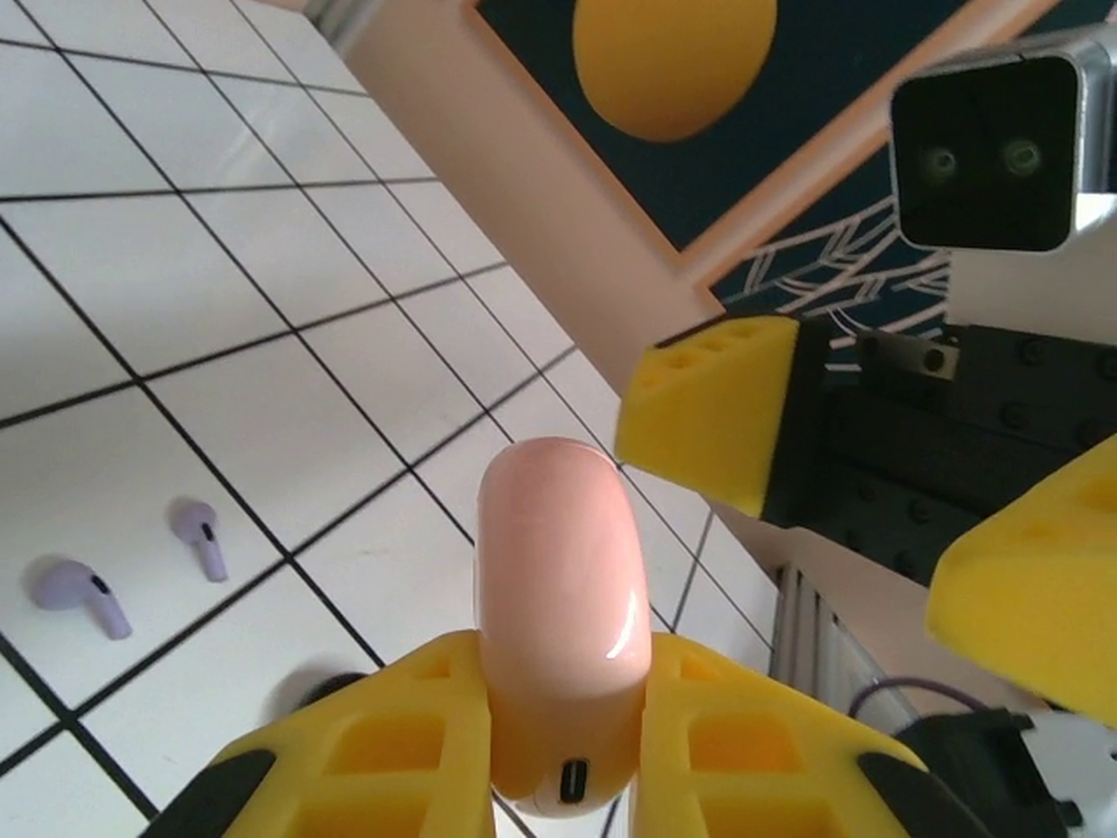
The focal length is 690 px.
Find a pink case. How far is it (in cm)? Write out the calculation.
Pixel: (564, 638)
Edges: (479, 633), (650, 619)
Apparent size = sqrt((650 - 479)**2 + (633 - 619)**2) = 172 px
Physical size ~ 1.9 cm
Distance = focal length * physical size / apparent size = 690 * 1.9 / 172 = 7.6 cm
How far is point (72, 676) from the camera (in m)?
0.218
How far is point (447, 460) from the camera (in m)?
0.415
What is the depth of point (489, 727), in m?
0.068
